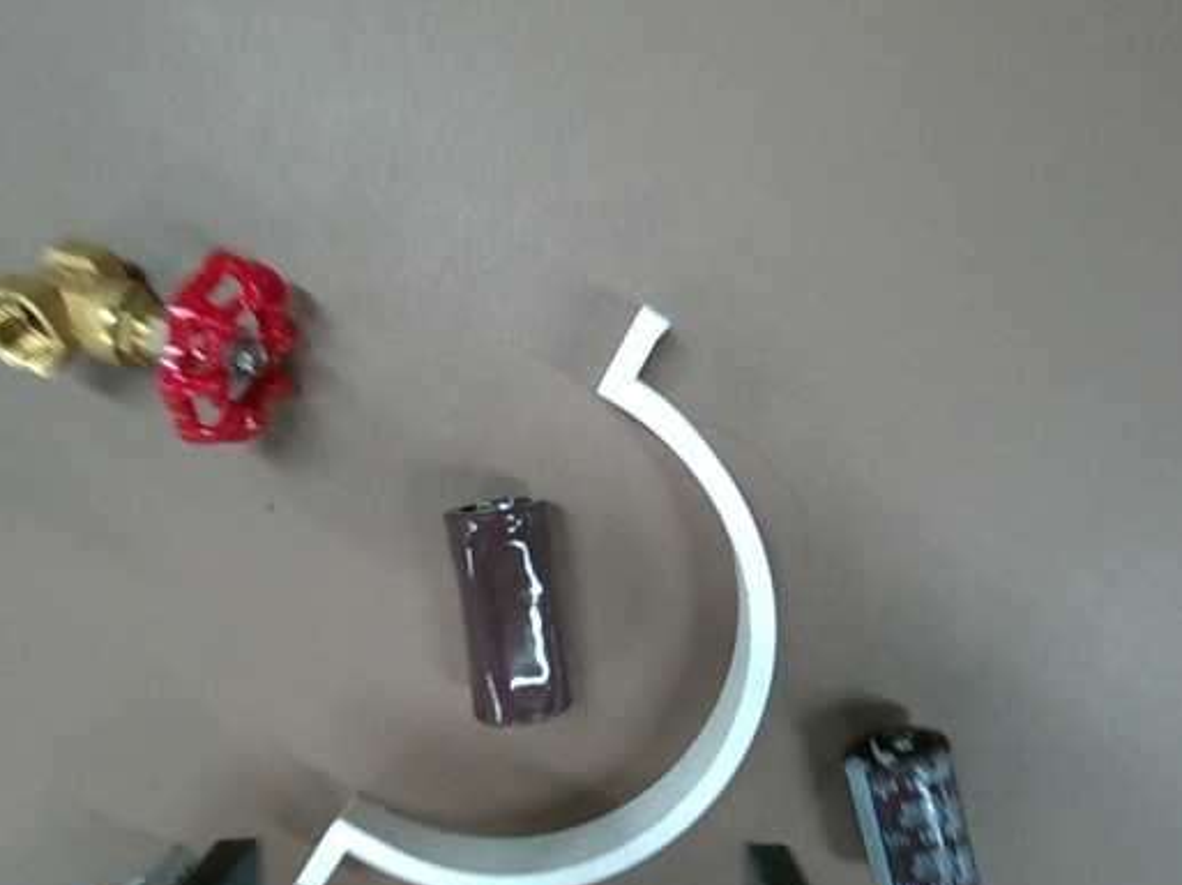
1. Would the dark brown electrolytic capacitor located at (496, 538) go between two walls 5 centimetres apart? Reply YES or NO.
YES
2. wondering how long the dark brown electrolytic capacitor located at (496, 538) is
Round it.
About 6 centimetres
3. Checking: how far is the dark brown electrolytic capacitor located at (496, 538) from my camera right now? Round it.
About 25 centimetres
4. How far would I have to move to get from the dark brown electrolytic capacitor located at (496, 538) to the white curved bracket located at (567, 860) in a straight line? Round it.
About 10 centimetres
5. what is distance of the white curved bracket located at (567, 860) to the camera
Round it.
About 27 centimetres
